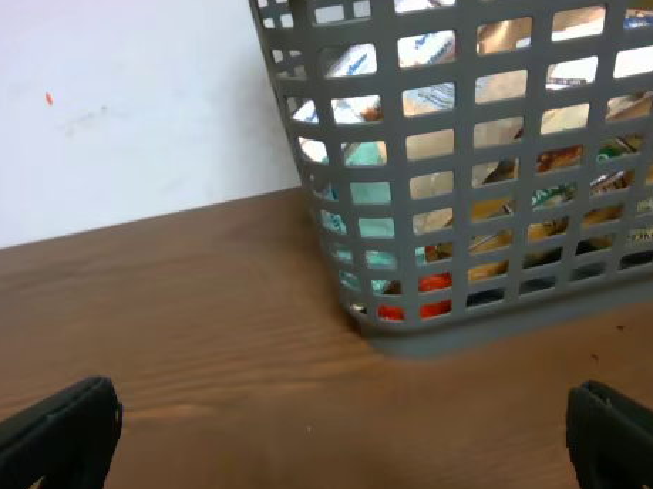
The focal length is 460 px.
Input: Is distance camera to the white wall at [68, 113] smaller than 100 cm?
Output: Yep.
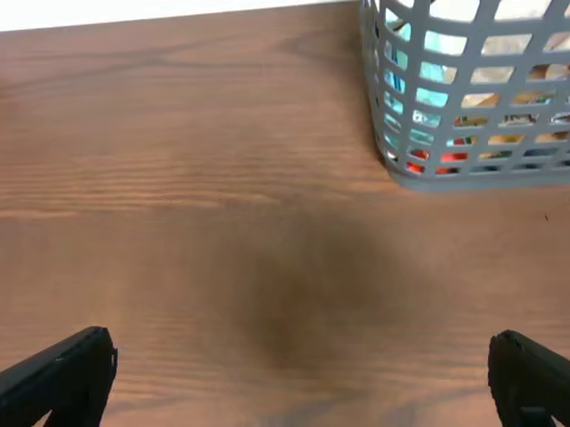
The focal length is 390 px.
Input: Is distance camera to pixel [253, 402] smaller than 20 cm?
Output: Nope.
